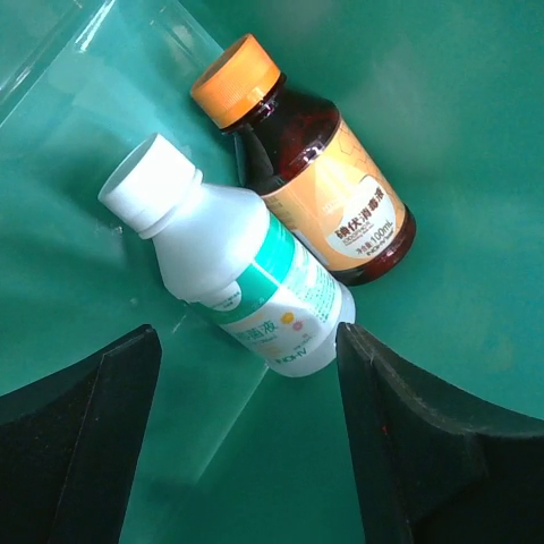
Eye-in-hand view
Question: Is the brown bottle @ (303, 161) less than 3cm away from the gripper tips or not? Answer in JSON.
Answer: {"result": false}

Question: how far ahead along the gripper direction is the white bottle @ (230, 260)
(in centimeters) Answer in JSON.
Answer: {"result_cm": 1.3}

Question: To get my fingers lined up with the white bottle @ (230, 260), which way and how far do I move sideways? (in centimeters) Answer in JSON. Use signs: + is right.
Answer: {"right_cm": -0.5}

